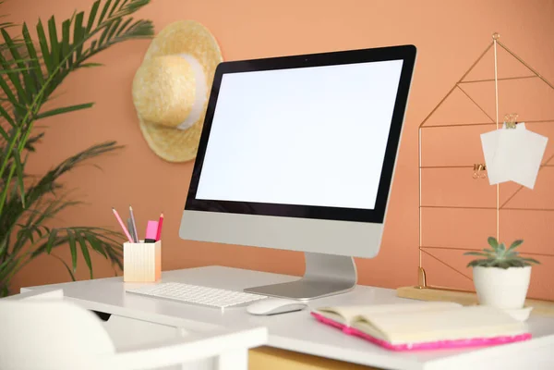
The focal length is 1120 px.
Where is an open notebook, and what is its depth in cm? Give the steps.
Pixel: (426, 326)
Edge pixels: (311, 313), (527, 329)
Apparent span = √((527 − 311)² + (329 − 313)²) = 217 px
Actual span ≈ 31.7 cm
Depth = focal length × actual span ÷ apparent span = 1120 × 31.7 ÷ 217 = 163.6 cm
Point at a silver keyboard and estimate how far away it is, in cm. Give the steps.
Pixel: (196, 295)
Edge pixels: (126, 289), (266, 297)
Apparent span = √((266 − 126)² + (297 − 289)²) = 140 px
Actual span ≈ 25.0 cm
Depth = focal length × actual span ÷ apparent span = 1120 × 25.0 ÷ 140 = 200.0 cm
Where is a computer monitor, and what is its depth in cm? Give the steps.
Pixel: (301, 160)
Edge pixels: (246, 289), (356, 51)
Apparent span = √((356 − 246)² + (289 − 51)²) = 262 px
Actual span ≈ 48.6 cm
Depth = focal length × actual span ÷ apparent span = 1120 × 48.6 ÷ 262 = 207.8 cm
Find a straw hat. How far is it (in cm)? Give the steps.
Pixel: (175, 89)
Edge pixels: (164, 157), (186, 20)
Apparent span = √((186 − 164)² + (157 − 20)²) = 139 px
Actual span ≈ 35.3 cm
Depth = focal length × actual span ÷ apparent span = 1120 × 35.3 ÷ 139 = 284.4 cm
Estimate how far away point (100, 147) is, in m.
3.20
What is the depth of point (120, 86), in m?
3.21
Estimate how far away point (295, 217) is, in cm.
203.7
